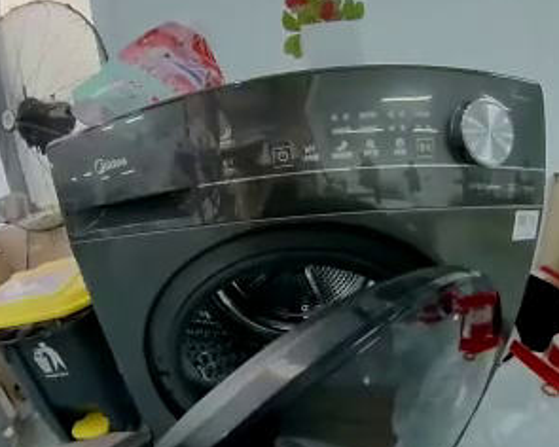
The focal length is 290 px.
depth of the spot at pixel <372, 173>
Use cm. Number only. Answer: 28.0
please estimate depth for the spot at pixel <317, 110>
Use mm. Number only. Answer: 270
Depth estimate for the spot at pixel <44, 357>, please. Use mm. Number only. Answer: 524
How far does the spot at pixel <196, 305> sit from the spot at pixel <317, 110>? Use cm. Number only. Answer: 25.7
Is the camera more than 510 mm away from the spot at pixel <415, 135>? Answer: no
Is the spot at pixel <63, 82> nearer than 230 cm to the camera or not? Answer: yes
